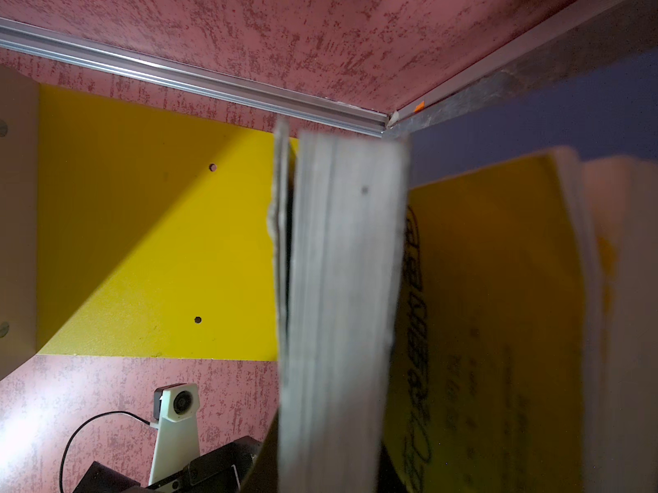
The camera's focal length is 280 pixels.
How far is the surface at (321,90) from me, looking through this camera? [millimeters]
500 mm
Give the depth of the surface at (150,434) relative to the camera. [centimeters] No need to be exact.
58 cm
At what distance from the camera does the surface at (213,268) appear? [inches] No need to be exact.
10 in
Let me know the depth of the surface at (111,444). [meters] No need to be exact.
0.56 m
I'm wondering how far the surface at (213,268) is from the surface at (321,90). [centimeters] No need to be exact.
40 cm
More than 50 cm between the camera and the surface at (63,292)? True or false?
False
